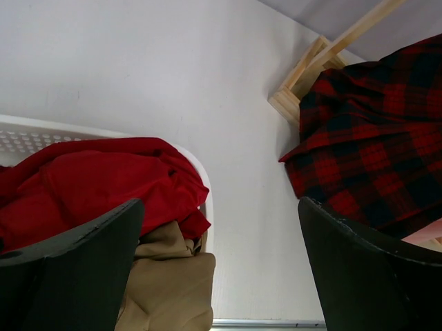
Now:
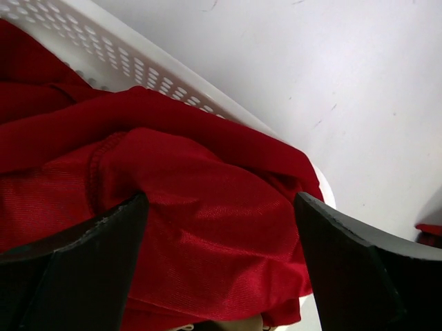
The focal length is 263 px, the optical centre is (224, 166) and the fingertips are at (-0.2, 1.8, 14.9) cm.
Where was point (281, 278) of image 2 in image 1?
[174, 197]
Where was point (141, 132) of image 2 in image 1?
[60, 156]
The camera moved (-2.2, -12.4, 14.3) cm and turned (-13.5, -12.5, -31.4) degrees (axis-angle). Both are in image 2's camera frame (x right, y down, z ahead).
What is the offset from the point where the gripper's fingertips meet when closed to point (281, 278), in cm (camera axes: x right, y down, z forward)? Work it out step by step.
Match in image 1: (174, 197)
Lens distortion: small
Corrected for the turn = (174, 197) rotated by (13.5, 12.5, 31.4) degrees = (237, 123)
Disparity in y = 123 − 278 = -155 px
Pixels from centre = 123 − 166 = -43 px
Depth = (focal length × move down − pixels from centre × move ahead) / disparity = (263 × (-12.4) − (-43) × 14.3) / (-155) = (-3261.2 − (-614.9)) / (-155) = -2646.3 / (-155) = 17.1 cm
Right of the camera ≈ 3.7 cm
Down from the camera ≈ 7.4 cm
Offset = (right, down, depth) − fingertips = (3.7, 7.4, 17.1) − (-0.2, 1.8, 14.9) = (3.9, 5.6, 2.2) cm
Would the fingertips close on that exact spot? no
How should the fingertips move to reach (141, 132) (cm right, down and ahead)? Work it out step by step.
Match in image 1: (60, 156)
Lens distortion: small
Corrected for the turn = (60, 156) rotated by (13.5, 12.5, 31.4) degrees = (164, 31)
Disparity in y = 31 − 132 = -101 px
Pixels from centre = 31 − 166 = -135 px
Depth = (focal length × move down − pixels from centre × move ahead) / disparity = (263 × (-12.4) − (-135) × 14.3) / (-101) = (-3261.2 − (-1930.5)) / (-101) = -1330.7 / (-101) = 13.2 cm
Right of the camera = (x − centre x) × depth / focal length = (141 − 224) × 13.2 / 263 = -4.2 cm
Down from the camera = (y − centre y) × depth / focal length = (132 − 166) × 13.2 / 263 = -1.7 cm
Offset = (right, down, depth) − fingertips = (-4.2, -1.7, 13.2) − (-0.2, 1.8, 14.9) = (-4.0, -3.5, -1.7) cm
Would the fingertips close on that exact spot? no
